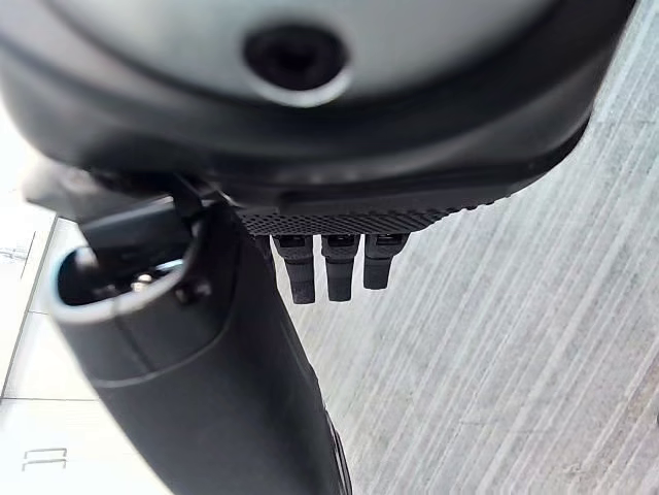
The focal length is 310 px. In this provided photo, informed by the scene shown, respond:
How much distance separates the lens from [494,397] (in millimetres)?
559

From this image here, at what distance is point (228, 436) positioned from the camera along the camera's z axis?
6.1 centimetres

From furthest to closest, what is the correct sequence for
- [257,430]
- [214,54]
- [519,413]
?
[519,413], [257,430], [214,54]

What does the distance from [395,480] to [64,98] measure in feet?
2.910

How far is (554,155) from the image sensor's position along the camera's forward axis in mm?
65

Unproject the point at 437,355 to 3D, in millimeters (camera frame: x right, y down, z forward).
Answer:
(230, 203, 661)

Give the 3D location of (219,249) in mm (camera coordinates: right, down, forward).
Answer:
(-20, -2, 56)

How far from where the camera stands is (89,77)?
4.1cm

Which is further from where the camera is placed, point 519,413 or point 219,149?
point 519,413

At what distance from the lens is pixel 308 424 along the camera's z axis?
75mm

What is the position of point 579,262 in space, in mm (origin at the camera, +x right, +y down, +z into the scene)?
(387, 5, 481)

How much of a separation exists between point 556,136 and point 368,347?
2.650 ft

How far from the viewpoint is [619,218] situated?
45.3 centimetres

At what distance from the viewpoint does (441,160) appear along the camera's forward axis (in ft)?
0.193

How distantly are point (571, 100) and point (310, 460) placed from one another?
0.307ft

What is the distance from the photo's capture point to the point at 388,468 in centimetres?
74.3

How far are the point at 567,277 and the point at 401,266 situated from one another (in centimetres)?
33.5

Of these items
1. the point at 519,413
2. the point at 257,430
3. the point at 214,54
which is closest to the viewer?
the point at 214,54

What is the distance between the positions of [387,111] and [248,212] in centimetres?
4.3

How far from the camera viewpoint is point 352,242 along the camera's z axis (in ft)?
0.450

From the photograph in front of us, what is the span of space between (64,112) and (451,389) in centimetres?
70.9

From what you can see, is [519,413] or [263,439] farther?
[519,413]

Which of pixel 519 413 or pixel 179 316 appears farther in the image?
pixel 519 413
